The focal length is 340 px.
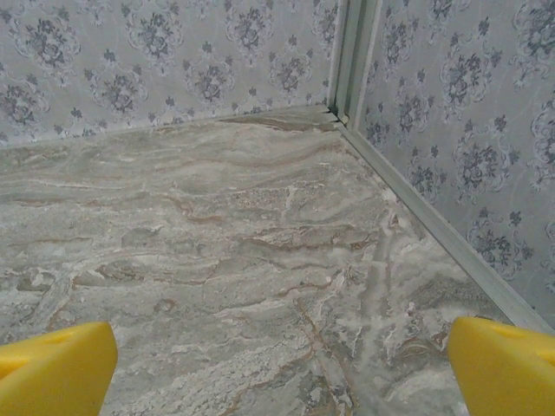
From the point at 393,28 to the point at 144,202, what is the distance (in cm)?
35.5

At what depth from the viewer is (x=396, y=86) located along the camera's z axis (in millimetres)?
427

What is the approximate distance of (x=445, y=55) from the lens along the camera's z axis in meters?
0.346

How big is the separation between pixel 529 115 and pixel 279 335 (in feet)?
0.877

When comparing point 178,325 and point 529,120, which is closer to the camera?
point 178,325

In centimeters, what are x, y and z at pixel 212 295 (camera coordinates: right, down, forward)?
(-5.0, 6.5, 25.3)

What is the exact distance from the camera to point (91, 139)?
1.338 feet

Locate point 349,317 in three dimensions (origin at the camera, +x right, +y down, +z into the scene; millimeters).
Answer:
(50, 78, 242)

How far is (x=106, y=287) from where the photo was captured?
25.5 centimetres

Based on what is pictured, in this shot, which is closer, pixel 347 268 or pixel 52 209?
pixel 347 268

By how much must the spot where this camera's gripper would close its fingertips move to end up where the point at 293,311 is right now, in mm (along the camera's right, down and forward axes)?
(10, 39, 152)

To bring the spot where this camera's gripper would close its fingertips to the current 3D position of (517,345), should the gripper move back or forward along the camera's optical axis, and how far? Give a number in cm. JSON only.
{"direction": "back", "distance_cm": 2.1}

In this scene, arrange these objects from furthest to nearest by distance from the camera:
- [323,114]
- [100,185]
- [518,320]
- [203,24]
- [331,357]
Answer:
1. [323,114]
2. [203,24]
3. [100,185]
4. [518,320]
5. [331,357]

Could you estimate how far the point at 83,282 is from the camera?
25.8 cm

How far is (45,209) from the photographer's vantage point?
31.8 centimetres

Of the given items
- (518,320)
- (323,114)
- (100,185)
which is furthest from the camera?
(323,114)

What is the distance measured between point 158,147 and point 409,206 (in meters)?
0.289

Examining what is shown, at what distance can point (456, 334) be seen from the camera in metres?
0.091

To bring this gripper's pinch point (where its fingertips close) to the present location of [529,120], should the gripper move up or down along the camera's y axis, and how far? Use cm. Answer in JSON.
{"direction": "up", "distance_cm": 10.8}

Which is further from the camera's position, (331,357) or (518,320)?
(518,320)

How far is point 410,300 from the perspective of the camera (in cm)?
25.4

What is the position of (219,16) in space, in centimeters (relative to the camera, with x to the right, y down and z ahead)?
(-7.2, -23.5, 41.0)

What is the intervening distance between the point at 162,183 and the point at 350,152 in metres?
0.215

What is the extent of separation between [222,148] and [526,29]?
30.4 centimetres

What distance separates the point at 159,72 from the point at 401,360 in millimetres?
415

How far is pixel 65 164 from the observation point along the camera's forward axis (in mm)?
371

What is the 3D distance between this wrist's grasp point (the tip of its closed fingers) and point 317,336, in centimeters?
14.9
